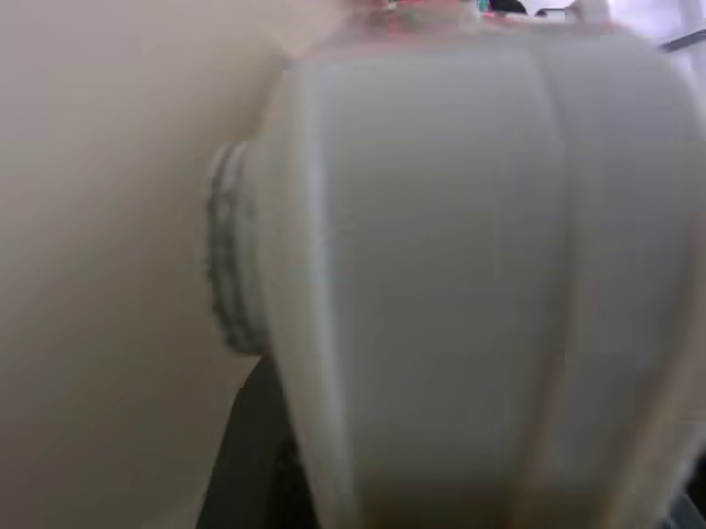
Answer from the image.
Operator: Estimate, in the real 3D scene, the distance from the surface at (374, 454) to the surface at (592, 173). Use metres. Roughly is fine. Tell me briefly.
Robot: 0.04 m or so.
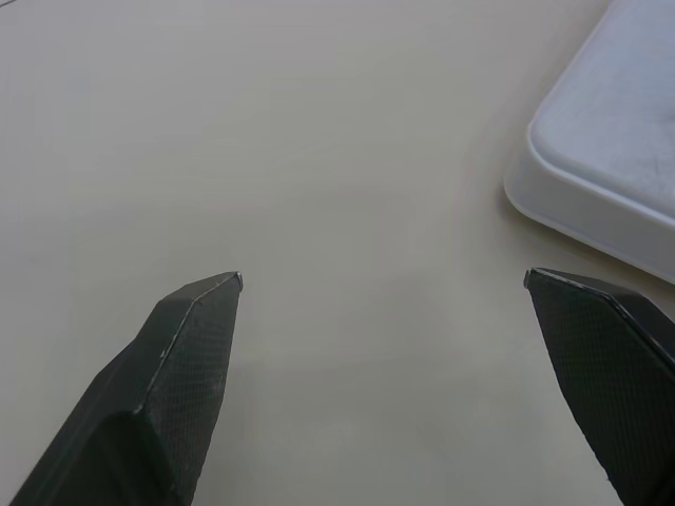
Operator: Estimate, in the real 3D scene, the distance from the surface at (640, 239) to the surface at (533, 166). Use metres. Roughly is fine. Tell me briefly.
Robot: 0.04 m or so.
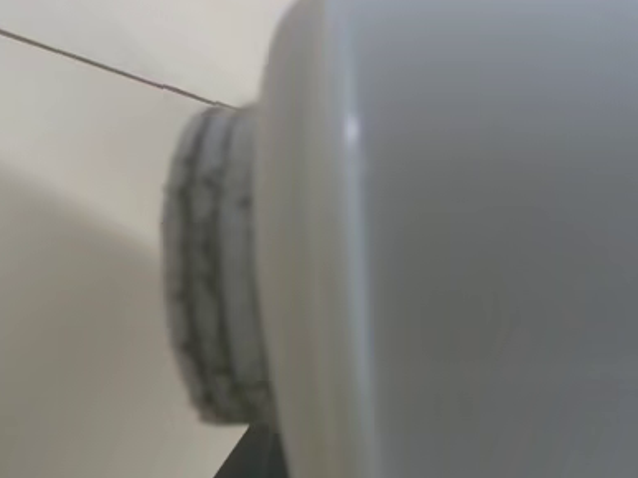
Operator: Estimate, in the real 3D scene, the distance from the surface at (403, 224) to the surface at (594, 424). Use metres. Roughly is fine. Tell me briefly.
Robot: 0.02 m or so.
